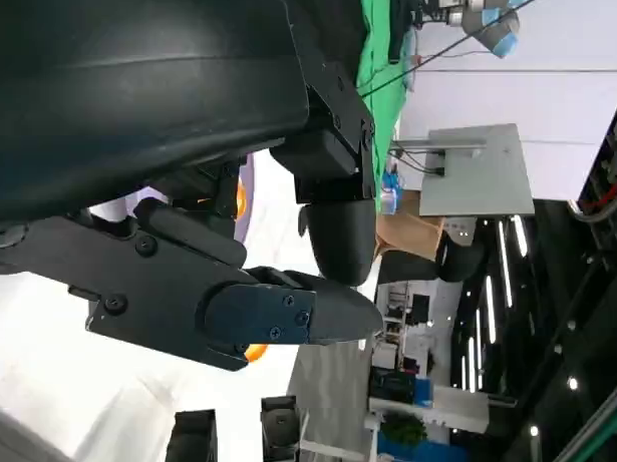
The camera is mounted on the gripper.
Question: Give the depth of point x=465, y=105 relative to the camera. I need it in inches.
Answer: Its depth is about 79.9 in.

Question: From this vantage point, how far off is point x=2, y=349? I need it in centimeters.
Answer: It's roughly 21.3 cm from the lens.

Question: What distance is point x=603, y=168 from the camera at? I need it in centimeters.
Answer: I'd estimate 367.9 cm.

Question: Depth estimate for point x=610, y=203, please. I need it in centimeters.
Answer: Approximately 332.4 cm.

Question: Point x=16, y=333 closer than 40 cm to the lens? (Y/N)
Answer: Y

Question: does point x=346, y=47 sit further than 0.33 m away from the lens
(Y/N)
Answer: Y

